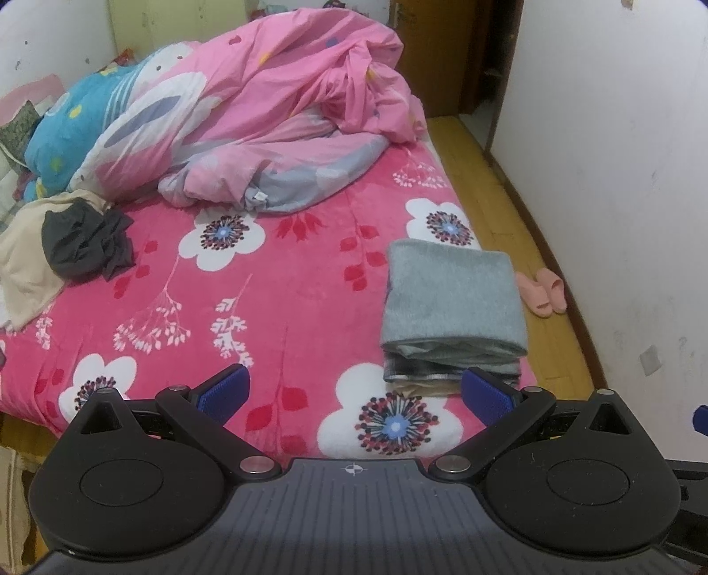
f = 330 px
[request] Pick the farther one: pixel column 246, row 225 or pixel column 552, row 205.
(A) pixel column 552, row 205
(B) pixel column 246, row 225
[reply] A
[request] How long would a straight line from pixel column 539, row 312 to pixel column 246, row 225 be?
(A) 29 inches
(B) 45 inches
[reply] B
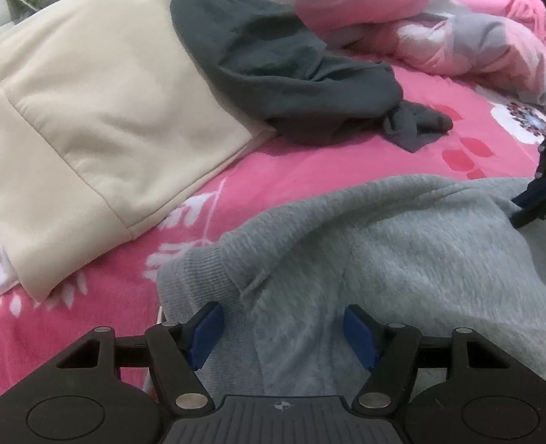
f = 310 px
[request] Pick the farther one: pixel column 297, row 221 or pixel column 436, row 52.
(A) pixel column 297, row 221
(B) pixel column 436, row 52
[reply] B
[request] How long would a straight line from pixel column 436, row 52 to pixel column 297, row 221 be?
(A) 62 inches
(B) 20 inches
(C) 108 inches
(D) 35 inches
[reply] B
